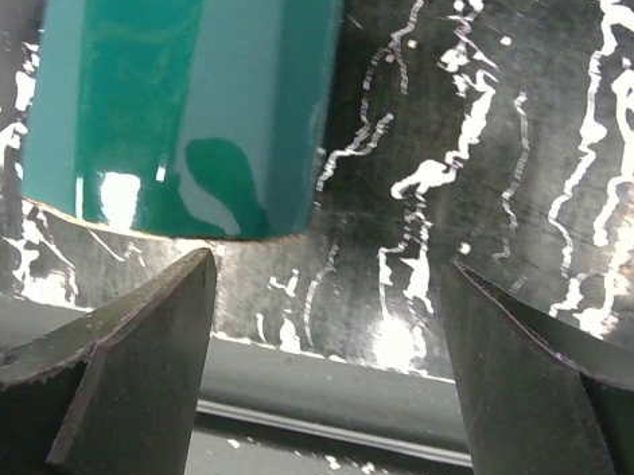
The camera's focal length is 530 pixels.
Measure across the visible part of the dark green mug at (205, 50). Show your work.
Actual size ≈ 7.2 cm
Edge pixels: (43, 26), (333, 70)
Size in the image = sqrt((333 - 43)^2 + (70 - 26)^2) = 293 px
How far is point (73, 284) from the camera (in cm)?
21.9
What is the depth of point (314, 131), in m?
0.139
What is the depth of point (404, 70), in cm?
18.5
